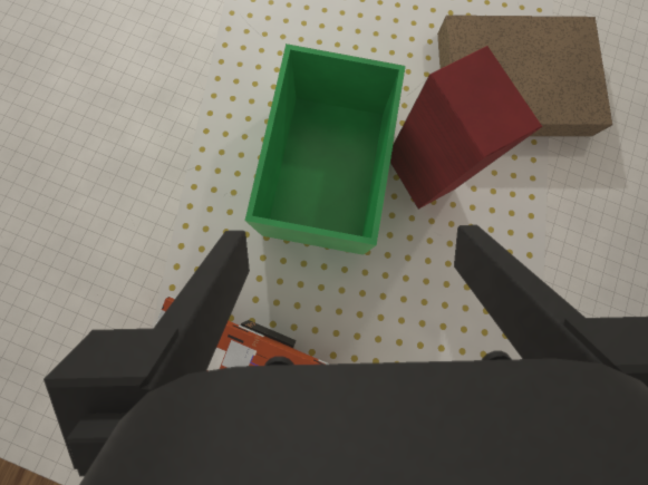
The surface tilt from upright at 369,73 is 0°.
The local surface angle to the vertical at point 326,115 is 90°.
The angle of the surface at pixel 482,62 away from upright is 90°.
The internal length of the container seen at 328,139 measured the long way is 0.143 m.
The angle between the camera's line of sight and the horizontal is 83°.
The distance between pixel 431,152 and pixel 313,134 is 0.138 m.
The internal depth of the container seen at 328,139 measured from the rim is 0.081 m.
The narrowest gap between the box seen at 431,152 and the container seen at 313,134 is 0.007 m.
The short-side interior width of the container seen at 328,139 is 0.092 m.
